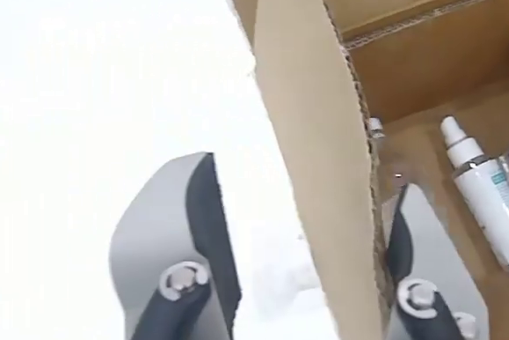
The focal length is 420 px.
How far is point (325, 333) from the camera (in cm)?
37.6
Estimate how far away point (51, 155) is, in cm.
44.3
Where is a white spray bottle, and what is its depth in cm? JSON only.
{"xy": [499, 212], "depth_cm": 31.9}
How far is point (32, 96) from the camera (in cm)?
45.9
